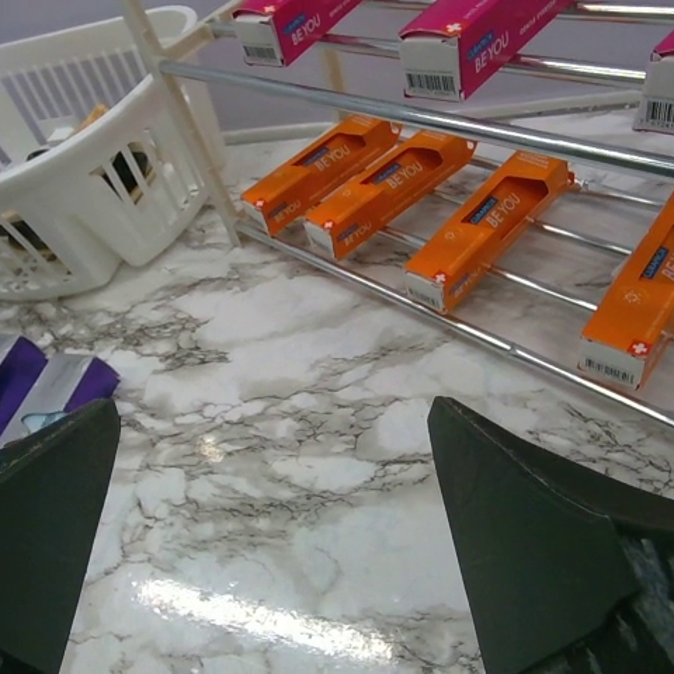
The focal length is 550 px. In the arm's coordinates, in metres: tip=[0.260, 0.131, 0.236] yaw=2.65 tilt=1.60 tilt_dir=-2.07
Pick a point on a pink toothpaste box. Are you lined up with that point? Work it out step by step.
Pink toothpaste box: pixel (459, 41)
Where the gripper would land if it went straight down: (396, 627)
Offset right in the image: about 0.088 m
Offset up in the image: about 0.175 m
Image right, in the arm's axes = (cos(yaw), sin(yaw)) = (cos(2.65), sin(2.65)) = (-0.882, 0.472)
Image up, in the arm's axes = (-sin(yaw), cos(yaw)) = (-0.472, -0.882)
Move = offset right * image right + offset up * image up = 0.088 * (-0.882, 0.472) + 0.175 * (-0.472, -0.882) = (-0.160, -0.113) m
Target = tip + move = (0.260, 0.131) + (-0.160, -0.113) = (0.100, 0.018) m
Distance to move = sqrt((-0.160)^2 + (-0.113)^2) = 0.196 m
Lined up (within 0.02 m)? 0.196 >= 0.02, so no
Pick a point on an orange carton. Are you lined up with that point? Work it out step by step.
Orange carton: pixel (649, 298)
Where the gripper would land if it went straight down: (396, 627)
Offset right in the image: about 0.179 m
Offset up in the image: about 0.146 m
Image right, in the arm's axes = (cos(yaw), sin(yaw)) = (cos(2.65), sin(2.65)) = (-0.882, 0.472)
Image up, in the arm's axes = (-sin(yaw), cos(yaw)) = (-0.472, -0.882)
Move = offset right * image right + offset up * image up = 0.179 * (-0.882, 0.472) + 0.146 * (-0.472, -0.882) = (-0.227, -0.044) m
Target = tip + move = (0.260, 0.131) + (-0.227, -0.044) = (0.033, 0.087) m
Distance to move = sqrt((-0.227)^2 + (-0.044)^2) = 0.231 m
Lined up (within 0.02 m)? 0.231 >= 0.02, so no
